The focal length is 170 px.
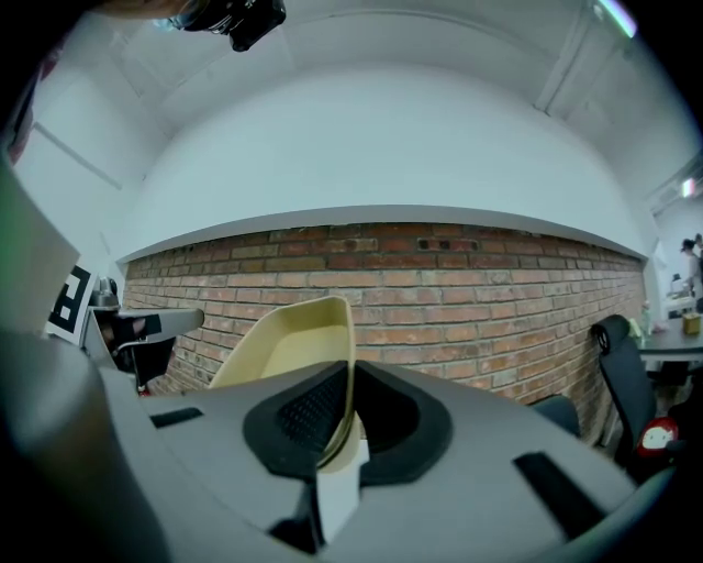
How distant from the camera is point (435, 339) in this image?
1.456 ft

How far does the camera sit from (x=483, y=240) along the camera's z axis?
488mm

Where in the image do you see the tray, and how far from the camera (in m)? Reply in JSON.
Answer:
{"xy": [288, 346], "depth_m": 0.177}

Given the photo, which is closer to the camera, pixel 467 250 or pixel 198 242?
pixel 467 250

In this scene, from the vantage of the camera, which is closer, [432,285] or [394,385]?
[394,385]

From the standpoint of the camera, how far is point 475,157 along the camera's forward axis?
0.42 metres

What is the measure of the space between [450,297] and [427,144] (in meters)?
0.52

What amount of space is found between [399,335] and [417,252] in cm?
26.7

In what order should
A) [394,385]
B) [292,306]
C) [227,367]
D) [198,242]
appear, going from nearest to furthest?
[394,385]
[227,367]
[292,306]
[198,242]

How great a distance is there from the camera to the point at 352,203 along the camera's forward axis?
41.2 centimetres

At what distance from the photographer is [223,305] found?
1.787ft

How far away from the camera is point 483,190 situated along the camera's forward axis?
0.39 m

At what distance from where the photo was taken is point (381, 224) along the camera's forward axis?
1.767ft

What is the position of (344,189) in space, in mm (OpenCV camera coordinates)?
(-19, -250, 426)

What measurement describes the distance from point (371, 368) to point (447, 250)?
1.728 feet

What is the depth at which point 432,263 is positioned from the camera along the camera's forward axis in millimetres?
494

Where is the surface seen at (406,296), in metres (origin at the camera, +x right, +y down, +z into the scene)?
(0.167, 0.049, 0.481)

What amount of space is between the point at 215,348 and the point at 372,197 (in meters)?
0.76
